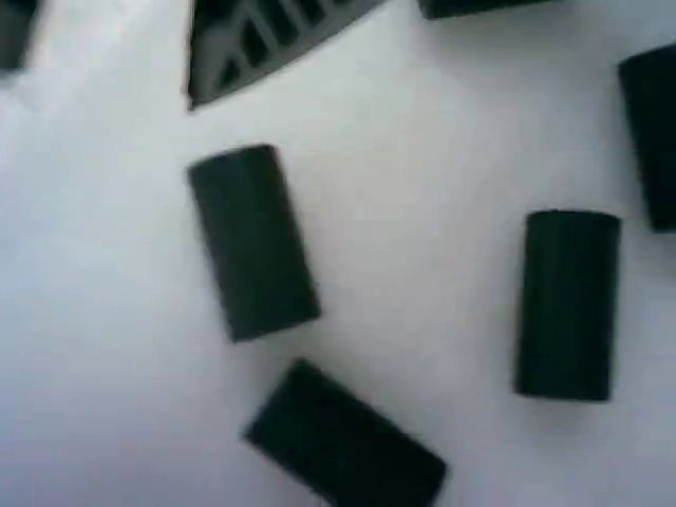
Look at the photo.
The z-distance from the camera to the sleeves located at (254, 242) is 196 millimetres.
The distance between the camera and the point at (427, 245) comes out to 230 millimetres.
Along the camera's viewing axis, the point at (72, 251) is 208 millimetres out.
